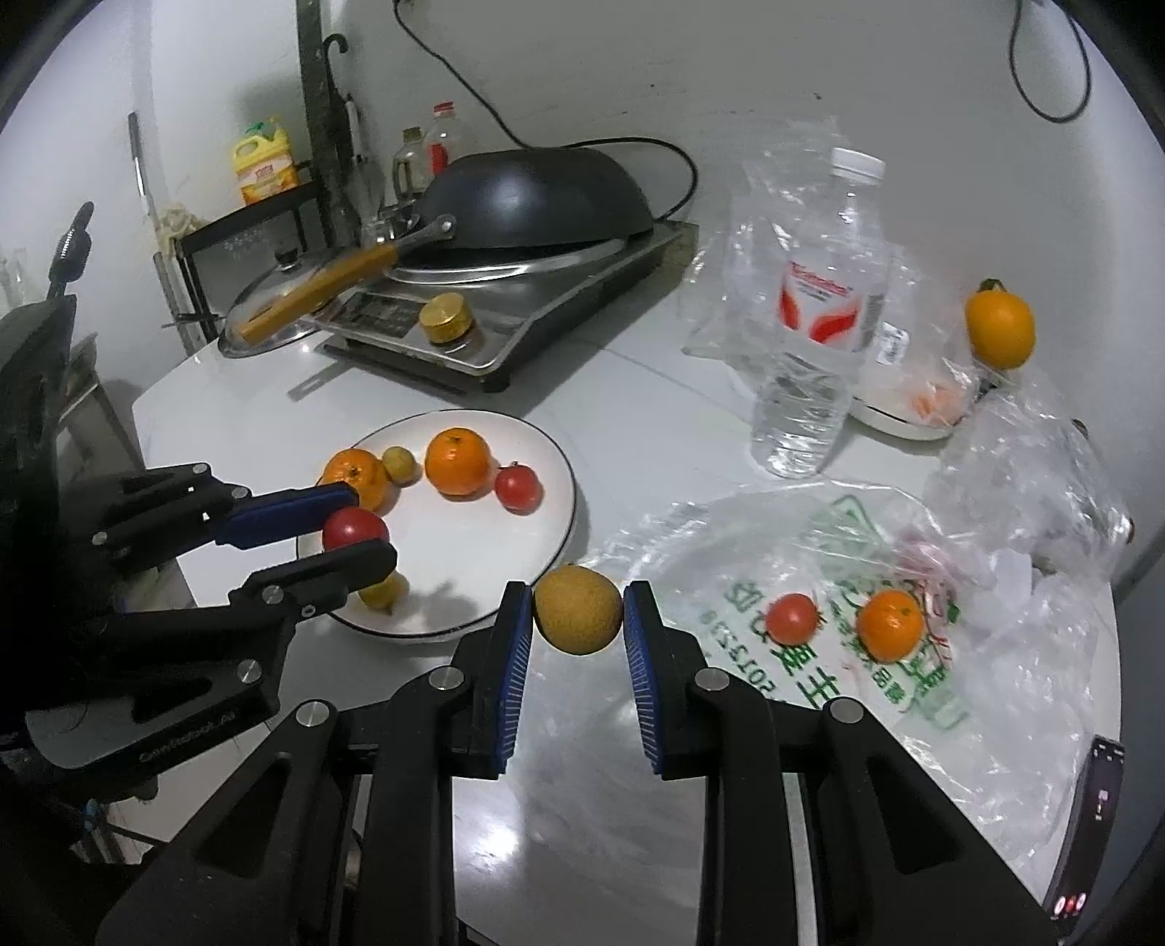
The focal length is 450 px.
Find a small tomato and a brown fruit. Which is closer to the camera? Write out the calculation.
Small tomato: at (792, 619), depth ~ 20.1 cm
Brown fruit: at (577, 610), depth ~ 11.3 cm
Compare the depths: 11.3 < 20.1
Answer: brown fruit
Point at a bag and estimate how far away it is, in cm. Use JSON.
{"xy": [837, 661], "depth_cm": 20.2}
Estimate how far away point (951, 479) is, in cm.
19.9
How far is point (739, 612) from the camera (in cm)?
23.1
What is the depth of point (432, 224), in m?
0.402
